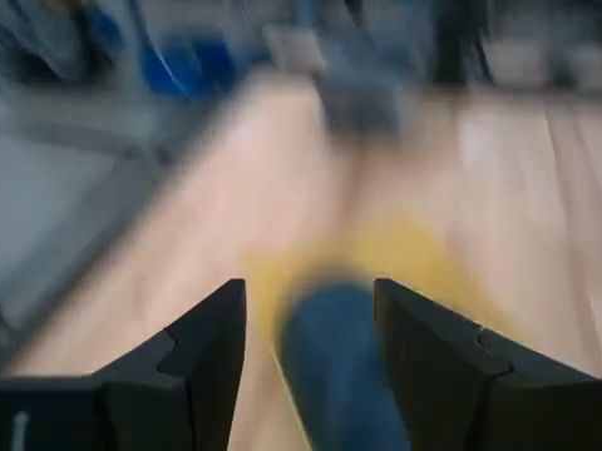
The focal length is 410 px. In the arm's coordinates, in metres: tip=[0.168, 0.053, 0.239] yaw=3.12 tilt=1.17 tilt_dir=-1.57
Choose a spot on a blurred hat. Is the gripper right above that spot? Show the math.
Blurred hat: at (341, 357)
Going straight down, the gripper lands: below the image
Gap right in the image ≈ 0.031 m
Gap up in the image ≈ 0.095 m
Image right, in the arm's axes = (cos(yaw), sin(yaw)) = (cos(3.12), sin(3.12)) = (-1.000, 0.022)
Image up, in the arm's axes = (-sin(yaw), cos(yaw)) = (-0.022, -1.000)
Move = gap right × image right + gap up × image up = 0.031 × (-1.000, 0.022) + 0.095 × (-0.022, -1.000) = (-0.033, -0.094) m
New position = tip + move = (0.168, 0.053) + (-0.033, -0.094) = (0.135, -0.041) m
Length of the move = √((-0.033)² + (-0.094)²) = 0.100 m
Lined up (within 0.02 m)? 0.100 ≥ 0.02, so no
